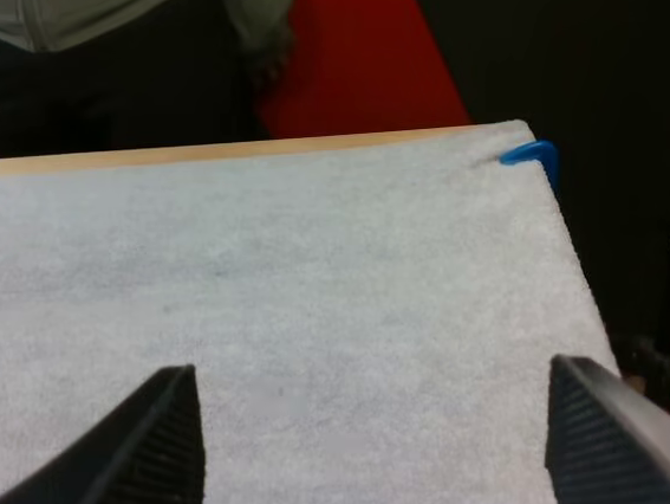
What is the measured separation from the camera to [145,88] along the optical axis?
2.876 ft

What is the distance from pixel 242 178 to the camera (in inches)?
27.46

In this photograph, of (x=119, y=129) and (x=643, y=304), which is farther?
(x=643, y=304)

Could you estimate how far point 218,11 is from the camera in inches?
35.29

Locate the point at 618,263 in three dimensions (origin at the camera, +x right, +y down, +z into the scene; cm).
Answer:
(45.6, 1.8, 116.5)

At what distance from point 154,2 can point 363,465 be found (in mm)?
623

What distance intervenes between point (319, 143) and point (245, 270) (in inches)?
7.91

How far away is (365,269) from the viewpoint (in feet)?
1.885

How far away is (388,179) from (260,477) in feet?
1.083

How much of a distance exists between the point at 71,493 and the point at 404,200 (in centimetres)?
57.5

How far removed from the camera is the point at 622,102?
1.015 m

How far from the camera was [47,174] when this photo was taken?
2.410 ft

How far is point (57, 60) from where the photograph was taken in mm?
840

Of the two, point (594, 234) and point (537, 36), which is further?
point (594, 234)

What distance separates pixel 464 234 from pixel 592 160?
0.556 m

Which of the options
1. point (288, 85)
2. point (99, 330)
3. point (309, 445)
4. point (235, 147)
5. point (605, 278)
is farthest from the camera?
point (605, 278)

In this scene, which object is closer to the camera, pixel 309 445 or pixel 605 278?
pixel 309 445

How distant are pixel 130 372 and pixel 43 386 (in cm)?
6.0

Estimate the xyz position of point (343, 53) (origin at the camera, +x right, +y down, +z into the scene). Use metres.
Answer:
(0.011, -0.273, 0.997)

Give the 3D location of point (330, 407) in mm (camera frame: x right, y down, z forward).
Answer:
(-3, 101, 466)

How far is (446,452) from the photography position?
1.410 ft

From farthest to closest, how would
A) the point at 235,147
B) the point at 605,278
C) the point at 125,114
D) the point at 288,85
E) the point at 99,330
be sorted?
the point at 605,278 > the point at 288,85 > the point at 125,114 > the point at 235,147 > the point at 99,330

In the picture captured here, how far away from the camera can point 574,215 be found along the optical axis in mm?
1121
